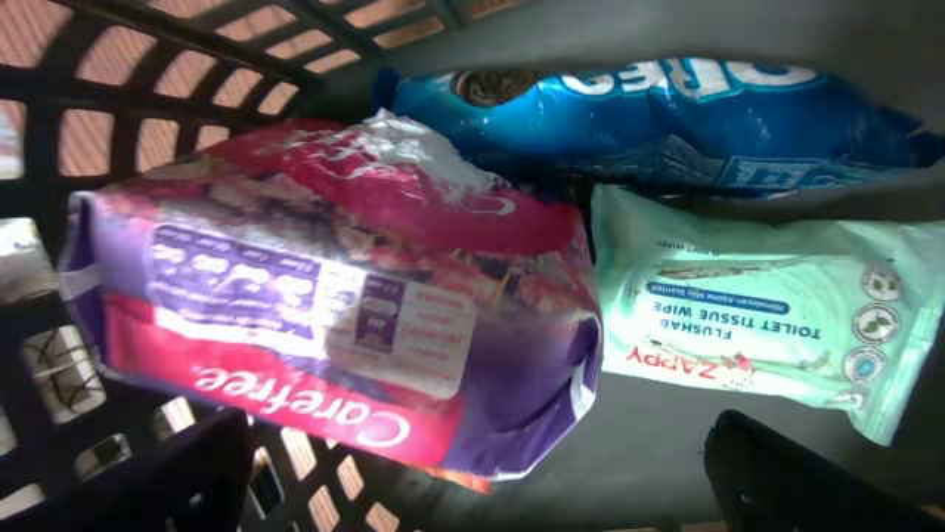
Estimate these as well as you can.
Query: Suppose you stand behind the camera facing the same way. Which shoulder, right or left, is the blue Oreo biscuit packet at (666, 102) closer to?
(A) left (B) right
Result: (B)
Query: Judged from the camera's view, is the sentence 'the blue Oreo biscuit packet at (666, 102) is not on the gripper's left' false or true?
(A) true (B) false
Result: (A)
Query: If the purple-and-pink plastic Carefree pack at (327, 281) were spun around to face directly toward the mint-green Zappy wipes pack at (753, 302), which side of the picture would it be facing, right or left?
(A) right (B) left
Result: (A)
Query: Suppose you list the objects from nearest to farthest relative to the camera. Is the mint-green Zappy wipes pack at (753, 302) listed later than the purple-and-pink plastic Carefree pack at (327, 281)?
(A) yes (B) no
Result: (A)
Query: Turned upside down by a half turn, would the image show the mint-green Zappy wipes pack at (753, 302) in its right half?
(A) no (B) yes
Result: (A)
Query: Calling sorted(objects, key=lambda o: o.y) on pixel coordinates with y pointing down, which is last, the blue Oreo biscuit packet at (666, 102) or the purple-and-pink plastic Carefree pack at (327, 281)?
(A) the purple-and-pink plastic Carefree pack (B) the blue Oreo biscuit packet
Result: (A)
